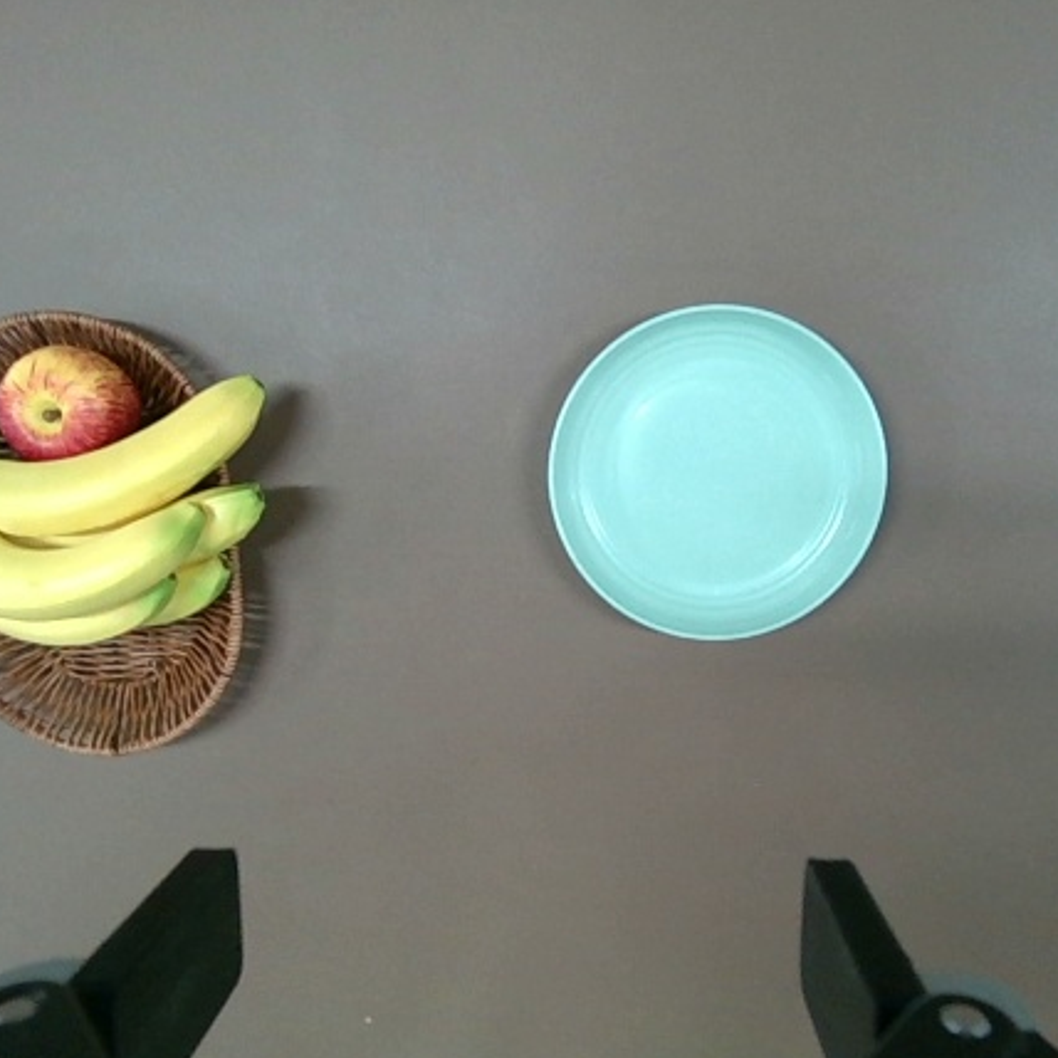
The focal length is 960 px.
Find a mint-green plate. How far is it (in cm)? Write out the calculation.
Pixel: (715, 453)
Endpoints: (550, 472), (886, 472)
Size in pixels = 886 - 550 = 336 px
True size ≈ 19.8 cm
Distance = focal length × true size / size in pixels = 960 × 19.8 / 336 = 56.6 cm
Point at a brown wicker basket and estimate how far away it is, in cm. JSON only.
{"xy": [134, 693], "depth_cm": 62.9}
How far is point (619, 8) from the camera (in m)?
0.546
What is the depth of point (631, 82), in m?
0.553
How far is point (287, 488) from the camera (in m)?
0.610
